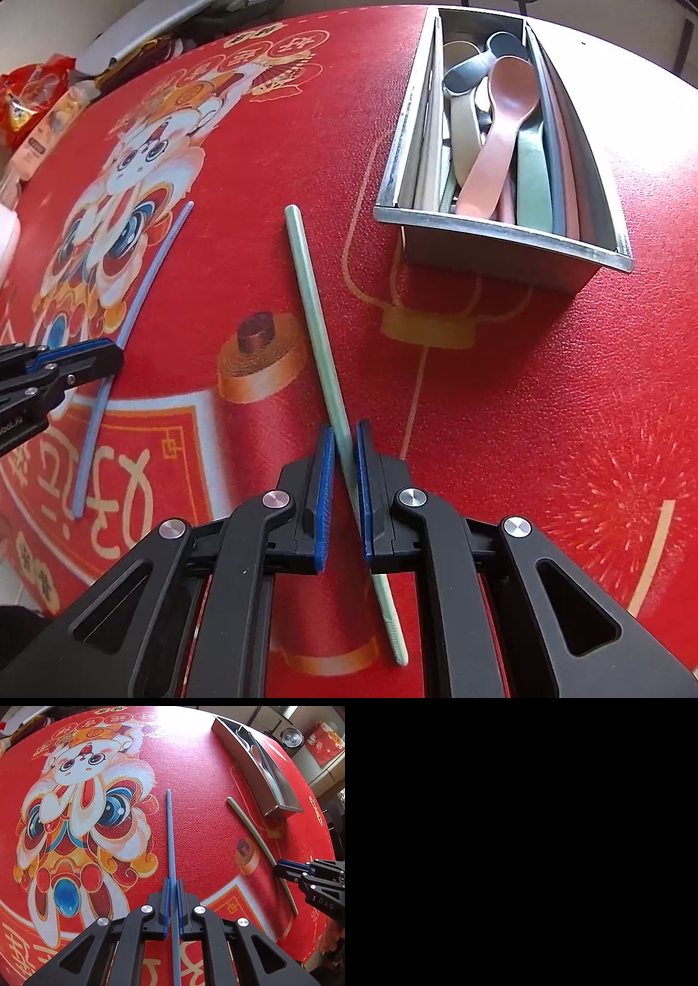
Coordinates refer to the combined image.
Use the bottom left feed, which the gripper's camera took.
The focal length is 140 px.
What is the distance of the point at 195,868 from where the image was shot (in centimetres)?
13.9

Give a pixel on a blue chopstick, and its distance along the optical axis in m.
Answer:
[171,830], 0.144 m

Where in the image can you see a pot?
(291,737)

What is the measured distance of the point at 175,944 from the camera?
0.361 ft

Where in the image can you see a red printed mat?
[195, 773]

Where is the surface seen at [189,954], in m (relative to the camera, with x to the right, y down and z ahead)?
(0.017, 0.108, 0.110)

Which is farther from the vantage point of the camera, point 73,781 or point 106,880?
point 73,781

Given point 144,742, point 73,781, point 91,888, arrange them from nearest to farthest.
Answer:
point 91,888
point 73,781
point 144,742

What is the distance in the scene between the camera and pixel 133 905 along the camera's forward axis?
0.385 ft

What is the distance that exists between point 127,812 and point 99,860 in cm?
5.9

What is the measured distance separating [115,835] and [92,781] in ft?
0.288

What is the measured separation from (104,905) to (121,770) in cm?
16.3

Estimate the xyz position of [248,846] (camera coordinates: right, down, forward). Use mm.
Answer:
(95, 0, 161)

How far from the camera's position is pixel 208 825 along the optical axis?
15.8cm

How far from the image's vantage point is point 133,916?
69 millimetres

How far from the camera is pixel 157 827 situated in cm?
14.5

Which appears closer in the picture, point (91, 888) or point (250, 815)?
point (91, 888)

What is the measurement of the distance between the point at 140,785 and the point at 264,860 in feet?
0.608

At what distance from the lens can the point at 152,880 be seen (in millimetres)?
128

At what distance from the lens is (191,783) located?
0.173 meters
